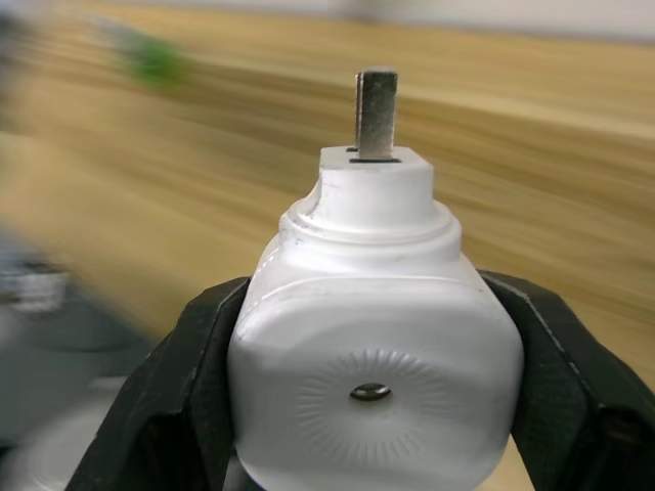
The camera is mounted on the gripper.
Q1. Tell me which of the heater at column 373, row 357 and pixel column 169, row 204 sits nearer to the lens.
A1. The heater at column 373, row 357.

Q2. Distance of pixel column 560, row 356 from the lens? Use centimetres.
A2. 6.4 centimetres.

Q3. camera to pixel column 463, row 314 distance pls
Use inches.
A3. 2.7 inches.

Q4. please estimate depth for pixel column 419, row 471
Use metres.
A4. 0.080 metres.

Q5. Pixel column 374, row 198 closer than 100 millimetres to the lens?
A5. Yes.

